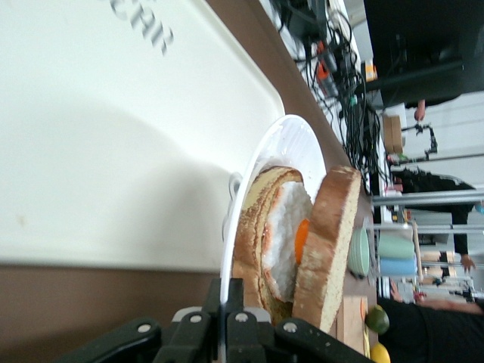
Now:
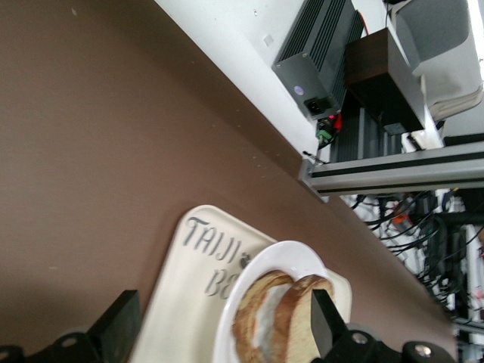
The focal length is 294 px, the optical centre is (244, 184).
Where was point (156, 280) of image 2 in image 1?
out of view
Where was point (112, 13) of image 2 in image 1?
out of view
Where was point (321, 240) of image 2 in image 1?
[247, 40]
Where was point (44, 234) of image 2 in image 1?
out of view
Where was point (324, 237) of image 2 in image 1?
[250, 39]
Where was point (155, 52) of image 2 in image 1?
out of view
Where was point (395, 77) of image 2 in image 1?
out of view
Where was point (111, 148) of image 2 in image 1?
out of view
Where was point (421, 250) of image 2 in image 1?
[343, 123]
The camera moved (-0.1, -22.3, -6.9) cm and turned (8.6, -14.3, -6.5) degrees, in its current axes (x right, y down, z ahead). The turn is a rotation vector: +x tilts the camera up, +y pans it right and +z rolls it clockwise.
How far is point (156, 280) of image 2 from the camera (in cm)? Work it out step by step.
Match in image 1: out of view, so can't triangulate
Estimated depth ~ 26.7 cm
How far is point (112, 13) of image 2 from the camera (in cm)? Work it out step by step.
Match in image 1: out of view, so can't triangulate
Estimated depth ~ 26.0 cm
